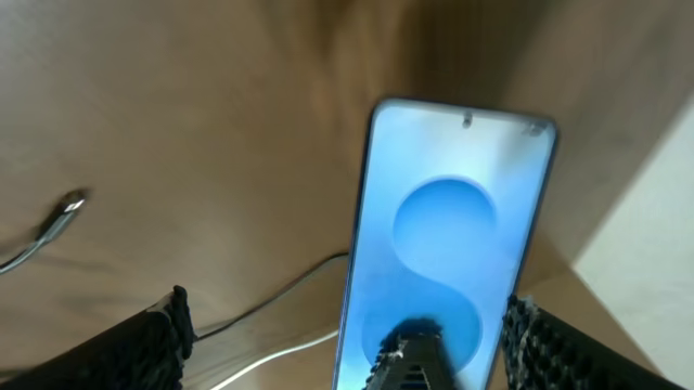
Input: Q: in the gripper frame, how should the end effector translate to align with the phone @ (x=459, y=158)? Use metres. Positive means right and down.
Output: [+0.043, -0.025]
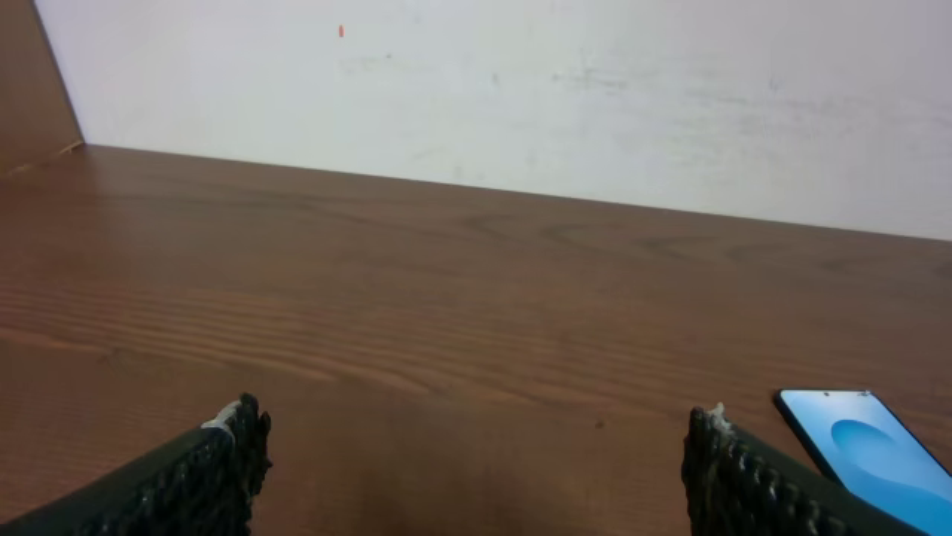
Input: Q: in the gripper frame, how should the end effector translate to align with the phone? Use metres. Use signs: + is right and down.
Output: [+0.243, +0.163]
